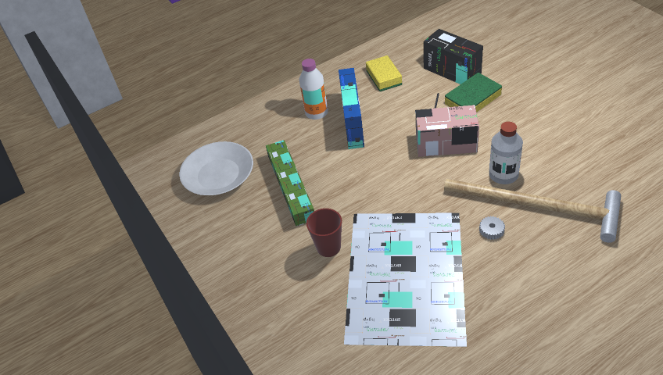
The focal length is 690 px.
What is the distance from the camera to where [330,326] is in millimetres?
1224

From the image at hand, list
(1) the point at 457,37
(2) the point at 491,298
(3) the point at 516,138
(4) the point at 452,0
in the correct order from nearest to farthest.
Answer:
(2) the point at 491,298, (3) the point at 516,138, (1) the point at 457,37, (4) the point at 452,0

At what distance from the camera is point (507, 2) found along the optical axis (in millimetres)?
1834

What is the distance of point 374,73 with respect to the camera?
1.647 m

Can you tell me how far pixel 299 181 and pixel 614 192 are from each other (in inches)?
24.41

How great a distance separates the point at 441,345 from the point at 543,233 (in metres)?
0.313

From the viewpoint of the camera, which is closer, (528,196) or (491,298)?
(491,298)

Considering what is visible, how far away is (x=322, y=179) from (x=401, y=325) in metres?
0.395

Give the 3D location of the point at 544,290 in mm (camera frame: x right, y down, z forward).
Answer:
(379, 183, 1226)

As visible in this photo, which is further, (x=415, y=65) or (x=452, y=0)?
(x=452, y=0)

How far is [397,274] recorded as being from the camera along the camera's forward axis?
128.3 cm

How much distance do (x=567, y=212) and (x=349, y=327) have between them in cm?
47.7

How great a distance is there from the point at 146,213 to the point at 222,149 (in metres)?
0.608

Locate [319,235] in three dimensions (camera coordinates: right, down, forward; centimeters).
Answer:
(-2.2, 8.8, 126.6)

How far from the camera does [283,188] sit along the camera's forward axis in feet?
4.636

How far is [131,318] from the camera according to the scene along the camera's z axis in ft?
7.622

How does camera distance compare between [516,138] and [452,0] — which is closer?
[516,138]

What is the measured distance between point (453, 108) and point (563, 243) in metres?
0.366

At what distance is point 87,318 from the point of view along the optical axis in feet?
7.688

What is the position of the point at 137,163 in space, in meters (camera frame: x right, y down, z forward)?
(-0.440, -0.054, 1.567)

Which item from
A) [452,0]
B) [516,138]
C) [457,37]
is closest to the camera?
[516,138]

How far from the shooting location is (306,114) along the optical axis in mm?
1609

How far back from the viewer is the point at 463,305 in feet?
4.010
